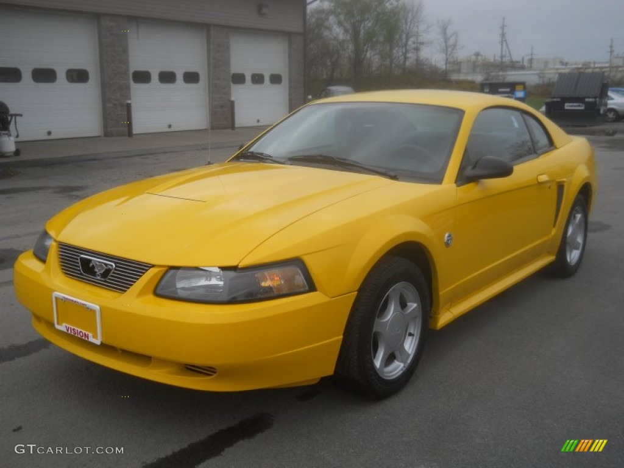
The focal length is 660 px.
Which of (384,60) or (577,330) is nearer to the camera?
(577,330)

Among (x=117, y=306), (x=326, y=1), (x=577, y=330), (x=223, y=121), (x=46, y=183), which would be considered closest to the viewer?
(x=117, y=306)

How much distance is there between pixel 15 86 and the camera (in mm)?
16266

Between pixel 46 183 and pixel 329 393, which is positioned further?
pixel 46 183

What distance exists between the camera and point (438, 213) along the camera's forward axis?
3527mm

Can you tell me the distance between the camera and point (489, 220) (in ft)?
13.1

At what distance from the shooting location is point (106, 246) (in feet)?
9.66

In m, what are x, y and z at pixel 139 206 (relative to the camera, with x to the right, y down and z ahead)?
(-0.87, -0.14, 3.30)

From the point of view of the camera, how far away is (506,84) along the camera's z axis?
28641 mm

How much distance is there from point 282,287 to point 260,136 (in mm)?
2300

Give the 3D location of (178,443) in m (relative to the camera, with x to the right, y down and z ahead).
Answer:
(-0.58, 0.91, 2.86)

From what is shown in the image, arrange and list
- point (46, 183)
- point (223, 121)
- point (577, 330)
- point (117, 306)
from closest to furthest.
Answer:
point (117, 306)
point (577, 330)
point (46, 183)
point (223, 121)

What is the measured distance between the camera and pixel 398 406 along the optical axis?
325 centimetres

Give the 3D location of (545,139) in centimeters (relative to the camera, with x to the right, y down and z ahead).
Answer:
(183, -74, 515)

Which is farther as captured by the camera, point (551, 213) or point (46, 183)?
point (46, 183)

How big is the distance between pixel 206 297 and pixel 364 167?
1.56 meters

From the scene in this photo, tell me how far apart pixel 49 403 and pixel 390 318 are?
1722 millimetres

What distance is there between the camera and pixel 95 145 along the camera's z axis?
16156 millimetres

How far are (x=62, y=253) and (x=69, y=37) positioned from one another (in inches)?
631

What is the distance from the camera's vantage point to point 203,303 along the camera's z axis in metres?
2.69

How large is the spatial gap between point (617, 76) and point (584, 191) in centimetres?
5078

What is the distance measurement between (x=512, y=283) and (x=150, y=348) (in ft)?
8.63

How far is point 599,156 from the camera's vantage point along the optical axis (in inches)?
584
